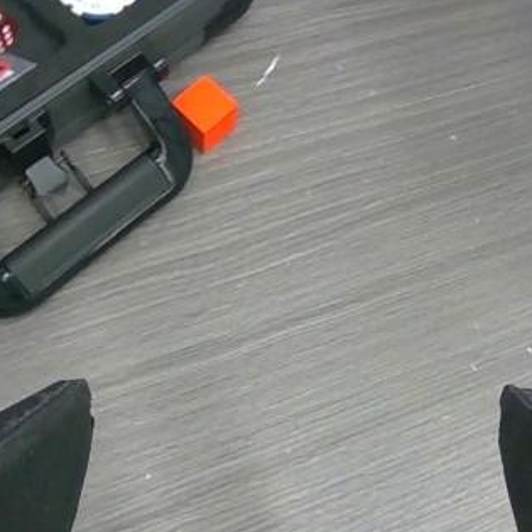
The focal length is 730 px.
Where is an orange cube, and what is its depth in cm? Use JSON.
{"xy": [203, 103], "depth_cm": 38.0}
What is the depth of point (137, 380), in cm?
35.6
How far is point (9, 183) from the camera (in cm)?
37.2
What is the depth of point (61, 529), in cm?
13.2
